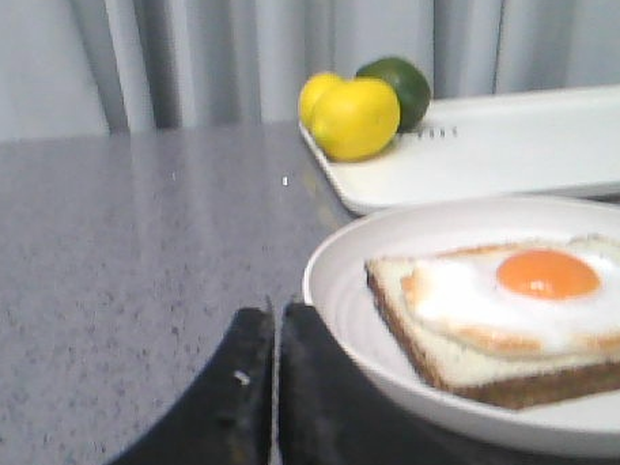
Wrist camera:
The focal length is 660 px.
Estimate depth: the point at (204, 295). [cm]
approximately 35.4 cm
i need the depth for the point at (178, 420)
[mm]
approximately 80 mm
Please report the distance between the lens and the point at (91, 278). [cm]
approximately 37.8 cm
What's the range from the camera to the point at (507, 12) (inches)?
approximately 27.8 in
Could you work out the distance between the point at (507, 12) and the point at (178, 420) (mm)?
approximately 712 mm
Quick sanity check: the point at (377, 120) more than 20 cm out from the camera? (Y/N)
Y
